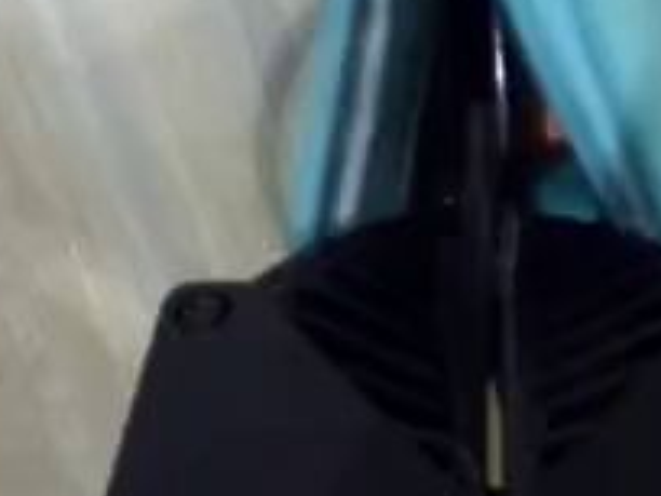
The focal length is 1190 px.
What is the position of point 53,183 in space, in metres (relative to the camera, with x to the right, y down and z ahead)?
(-0.072, -0.018, 0.325)

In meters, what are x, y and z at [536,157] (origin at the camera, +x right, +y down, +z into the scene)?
(0.035, -0.015, 0.198)

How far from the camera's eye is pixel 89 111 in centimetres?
31.3

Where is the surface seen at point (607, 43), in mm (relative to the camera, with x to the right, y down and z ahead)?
(46, -34, 192)

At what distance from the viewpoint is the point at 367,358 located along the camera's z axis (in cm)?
16.2

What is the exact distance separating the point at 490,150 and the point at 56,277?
0.17 m

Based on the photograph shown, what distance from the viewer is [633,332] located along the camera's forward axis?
0.16 m

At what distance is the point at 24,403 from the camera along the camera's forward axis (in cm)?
35.7

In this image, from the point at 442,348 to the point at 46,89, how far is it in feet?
0.60

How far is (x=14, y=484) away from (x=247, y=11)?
0.17 m

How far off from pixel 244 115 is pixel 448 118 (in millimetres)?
105

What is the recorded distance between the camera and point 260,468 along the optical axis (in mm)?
141

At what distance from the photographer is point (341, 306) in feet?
0.56

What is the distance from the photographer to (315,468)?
13.9 centimetres

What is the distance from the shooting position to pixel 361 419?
14.6cm

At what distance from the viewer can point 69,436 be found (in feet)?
1.17
